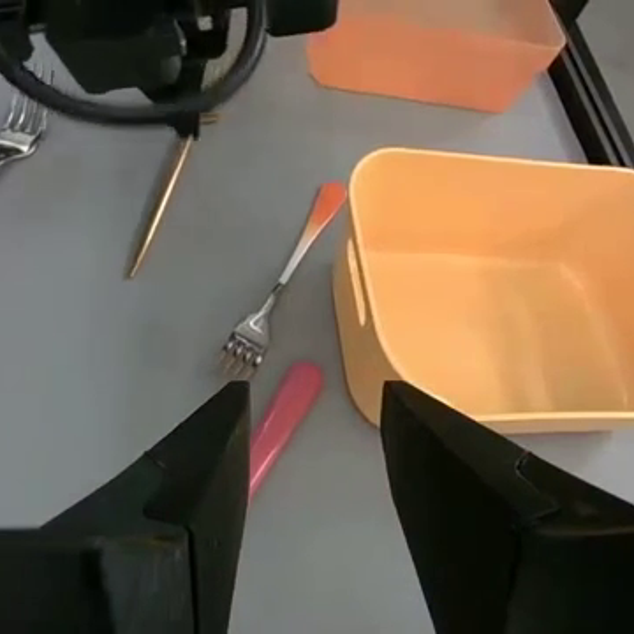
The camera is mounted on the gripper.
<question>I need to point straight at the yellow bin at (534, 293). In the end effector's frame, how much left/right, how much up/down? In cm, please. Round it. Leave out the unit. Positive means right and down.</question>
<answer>(15, 6)</answer>
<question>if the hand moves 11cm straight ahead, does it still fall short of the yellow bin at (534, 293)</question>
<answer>Yes.</answer>
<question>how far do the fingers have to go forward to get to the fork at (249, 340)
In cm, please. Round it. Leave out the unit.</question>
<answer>19</answer>
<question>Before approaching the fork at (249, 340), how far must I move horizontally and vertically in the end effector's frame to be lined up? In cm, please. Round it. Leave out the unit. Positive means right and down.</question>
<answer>(-3, 7)</answer>
